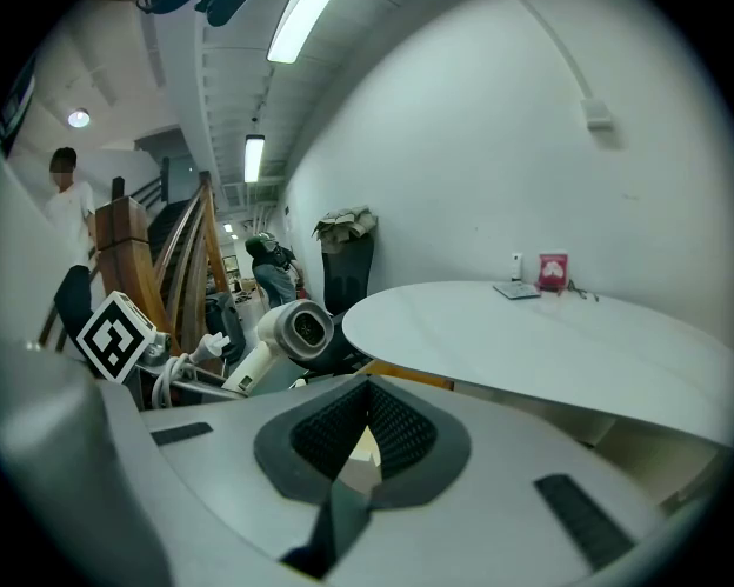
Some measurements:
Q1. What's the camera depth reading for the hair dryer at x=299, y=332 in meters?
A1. 0.187 metres.

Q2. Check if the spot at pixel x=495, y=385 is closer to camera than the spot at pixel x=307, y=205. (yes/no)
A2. Yes.

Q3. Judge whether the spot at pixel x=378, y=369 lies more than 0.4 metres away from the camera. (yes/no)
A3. Yes.

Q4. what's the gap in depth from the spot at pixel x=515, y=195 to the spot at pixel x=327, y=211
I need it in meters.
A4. 1.149 metres.

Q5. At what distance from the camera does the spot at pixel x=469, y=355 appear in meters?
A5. 0.276 metres.

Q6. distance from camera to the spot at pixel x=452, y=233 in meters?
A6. 0.725 metres.

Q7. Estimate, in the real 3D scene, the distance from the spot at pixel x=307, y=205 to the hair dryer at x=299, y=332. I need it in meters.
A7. 2.238 metres.

